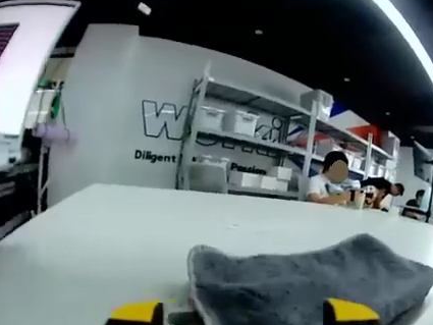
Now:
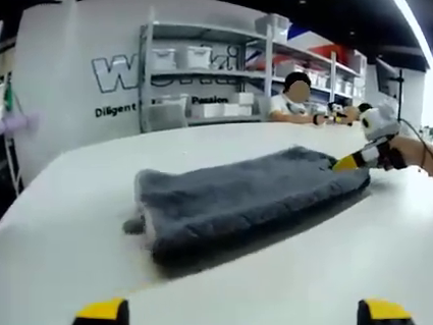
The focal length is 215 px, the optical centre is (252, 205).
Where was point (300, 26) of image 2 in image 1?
[341, 105]
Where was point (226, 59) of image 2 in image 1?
[270, 130]
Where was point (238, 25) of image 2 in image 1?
[285, 98]
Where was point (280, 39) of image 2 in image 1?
[323, 116]
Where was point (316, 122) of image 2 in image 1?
[355, 205]
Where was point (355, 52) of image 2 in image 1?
[389, 134]
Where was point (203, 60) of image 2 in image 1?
[249, 127]
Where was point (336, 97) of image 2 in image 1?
[369, 179]
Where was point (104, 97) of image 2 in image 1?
[146, 140]
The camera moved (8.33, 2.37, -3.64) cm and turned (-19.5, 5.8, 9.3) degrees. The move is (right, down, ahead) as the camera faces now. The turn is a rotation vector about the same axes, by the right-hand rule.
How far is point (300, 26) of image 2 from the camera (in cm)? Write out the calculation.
Match in image 1: (341, 105)
Lens distortion: too large to triangulate
Depth ~ 298.0 cm
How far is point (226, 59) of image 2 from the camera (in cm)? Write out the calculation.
Match in image 1: (270, 130)
Lens distortion: too large to triangulate
Depth ~ 257.6 cm
